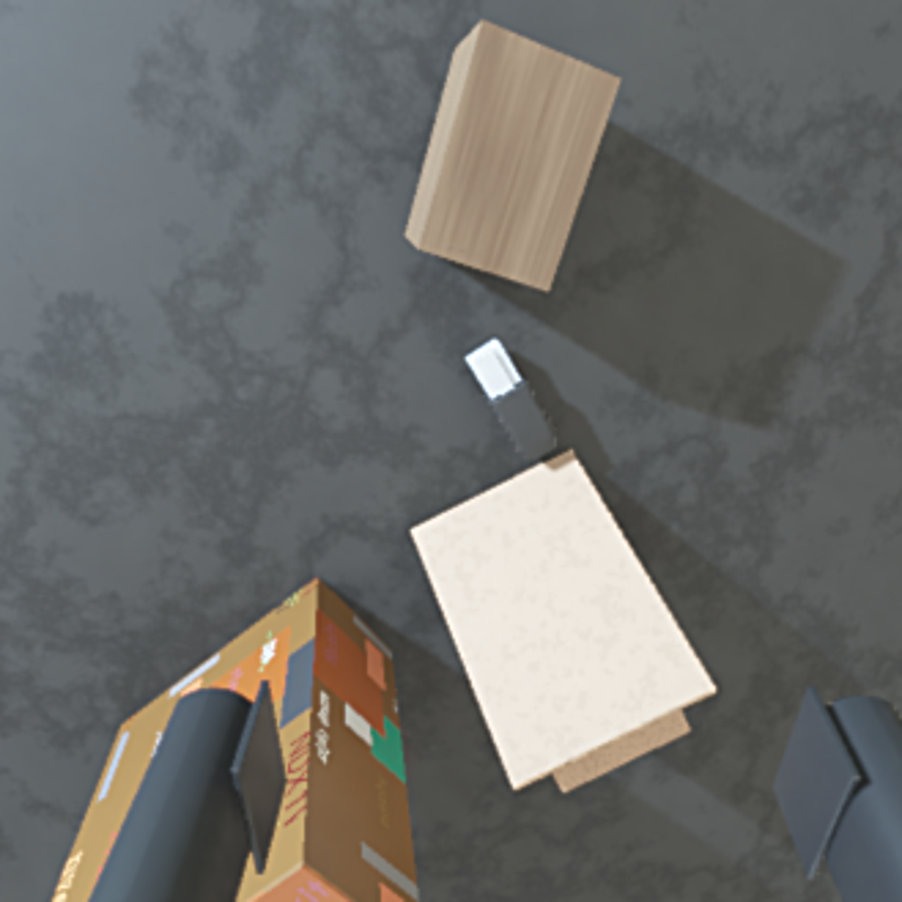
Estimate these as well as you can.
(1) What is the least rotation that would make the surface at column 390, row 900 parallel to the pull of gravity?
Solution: About 0°
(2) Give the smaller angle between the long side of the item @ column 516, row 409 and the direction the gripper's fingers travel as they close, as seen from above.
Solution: About 58°
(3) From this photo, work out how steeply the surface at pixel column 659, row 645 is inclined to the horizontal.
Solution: About 61°
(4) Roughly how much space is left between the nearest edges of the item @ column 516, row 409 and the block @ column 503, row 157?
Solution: About 2.2 cm
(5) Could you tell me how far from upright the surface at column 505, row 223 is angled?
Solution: About 90°
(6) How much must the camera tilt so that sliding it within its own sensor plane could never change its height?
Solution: About 20°
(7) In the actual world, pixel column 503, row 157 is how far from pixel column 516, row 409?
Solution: About 8.4 cm
